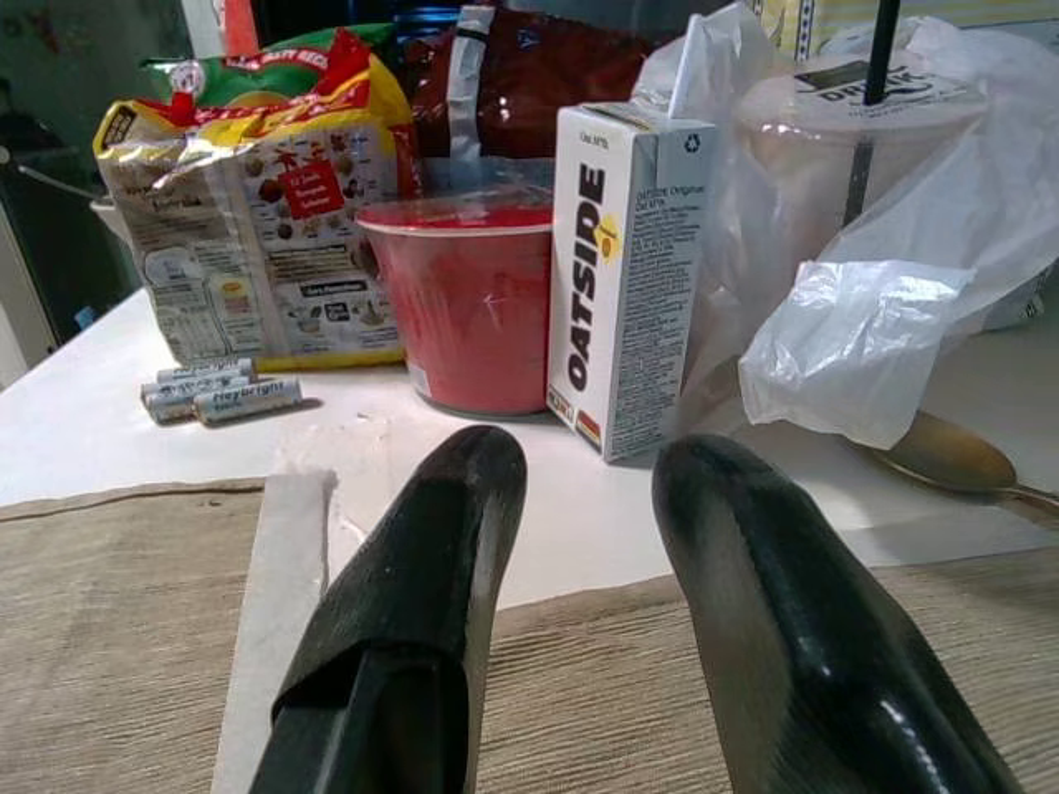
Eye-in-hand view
Input: I need the length of the Oatside carton. Give it in inches.
Output: Somewhere around 4.8in.
Input: Which sits in front relative to the camera, the straw or the red tub?
Output: The straw is the nearer one.
Input: What's the distance between the red tub and the Oatside carton (inches)?
Output: Close to 2.9in.
Input: At what distance from the camera does the Oatside carton appear (inches)?
Output: 8.3in, roughly.
